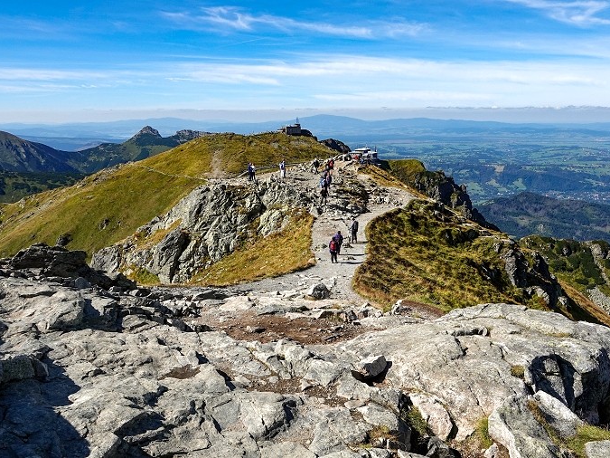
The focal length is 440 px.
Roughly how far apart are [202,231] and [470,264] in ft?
139

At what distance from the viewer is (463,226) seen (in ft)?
219

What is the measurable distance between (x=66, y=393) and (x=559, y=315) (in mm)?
24607

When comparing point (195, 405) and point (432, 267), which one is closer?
point (195, 405)

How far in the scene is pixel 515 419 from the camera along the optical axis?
14578mm

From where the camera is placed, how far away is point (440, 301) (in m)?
37.3

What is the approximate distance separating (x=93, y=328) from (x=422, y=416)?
15997 millimetres

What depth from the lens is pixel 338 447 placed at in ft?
44.7

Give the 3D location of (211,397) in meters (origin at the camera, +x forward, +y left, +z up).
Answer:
(15.89, 3.36, -6.07)

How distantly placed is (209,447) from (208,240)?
184ft

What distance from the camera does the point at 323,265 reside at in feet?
143

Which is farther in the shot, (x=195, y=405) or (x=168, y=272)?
(x=168, y=272)

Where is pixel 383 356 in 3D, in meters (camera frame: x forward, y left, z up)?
(19.41, -3.56, -5.72)

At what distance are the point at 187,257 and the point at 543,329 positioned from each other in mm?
55757

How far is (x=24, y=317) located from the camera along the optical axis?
21706 mm

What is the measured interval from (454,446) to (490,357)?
517cm

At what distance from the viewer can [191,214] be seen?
78.5 m

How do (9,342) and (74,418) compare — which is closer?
(74,418)

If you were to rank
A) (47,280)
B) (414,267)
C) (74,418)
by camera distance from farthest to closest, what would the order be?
(414,267)
(47,280)
(74,418)

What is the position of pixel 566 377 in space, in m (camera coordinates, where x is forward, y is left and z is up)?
(18.33, -11.40, -6.49)

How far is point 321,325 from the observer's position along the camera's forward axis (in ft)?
85.9

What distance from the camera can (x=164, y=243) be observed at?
7353 centimetres

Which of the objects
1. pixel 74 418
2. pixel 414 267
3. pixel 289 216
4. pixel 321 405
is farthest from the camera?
pixel 289 216
